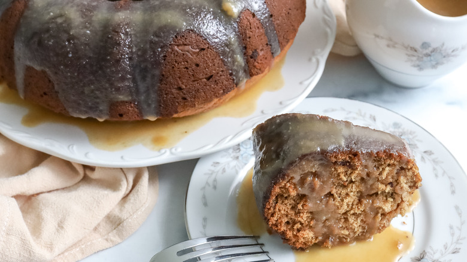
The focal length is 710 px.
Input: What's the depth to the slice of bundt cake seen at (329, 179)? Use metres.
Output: 0.392
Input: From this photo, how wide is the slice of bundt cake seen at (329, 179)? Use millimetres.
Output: 90
